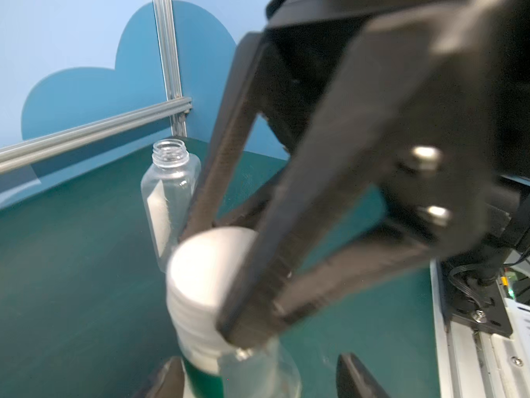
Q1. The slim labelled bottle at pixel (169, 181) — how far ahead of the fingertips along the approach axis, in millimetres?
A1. ~203 mm

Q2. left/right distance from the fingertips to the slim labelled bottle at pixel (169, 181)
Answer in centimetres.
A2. left: 9.9 cm

